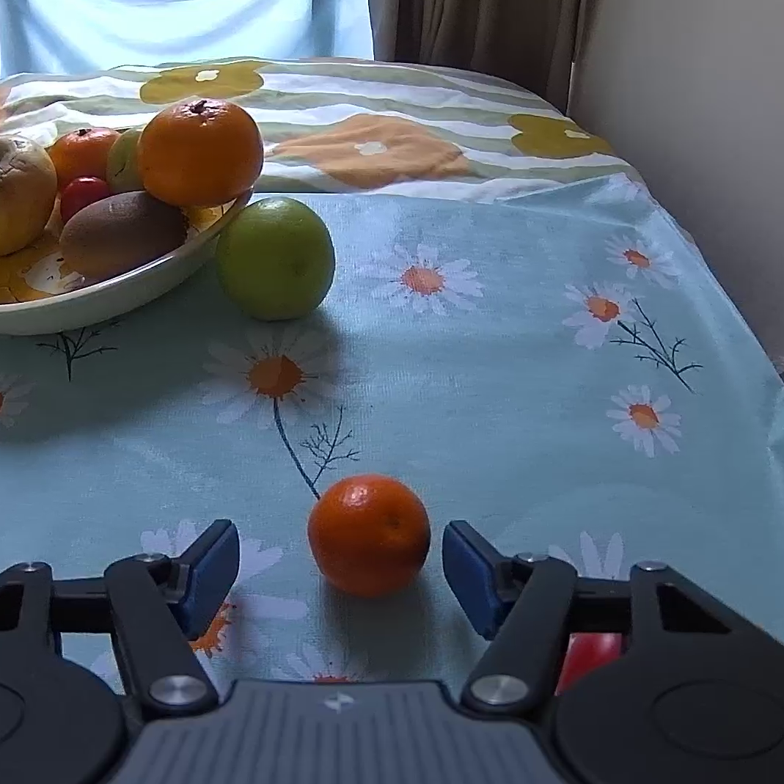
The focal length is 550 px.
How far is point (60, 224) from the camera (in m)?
0.284
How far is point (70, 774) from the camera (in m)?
0.040
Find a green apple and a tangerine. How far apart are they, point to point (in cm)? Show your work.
Green apple: pixel (274, 257), depth ≈ 21.7 cm
Tangerine: pixel (367, 525), depth ≈ 14.3 cm
Gap across the image ≈ 9.8 cm
Depth gap = 21.7 − 14.3 = 7.4 cm
Distance = √(gap across the image² + depth gap²) = √(9.8² + 7.4²) = 12.3 cm
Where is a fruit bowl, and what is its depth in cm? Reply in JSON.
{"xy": [94, 303], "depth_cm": 21.1}
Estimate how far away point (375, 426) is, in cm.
20.9
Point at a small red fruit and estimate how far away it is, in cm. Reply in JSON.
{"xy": [86, 191], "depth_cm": 26.4}
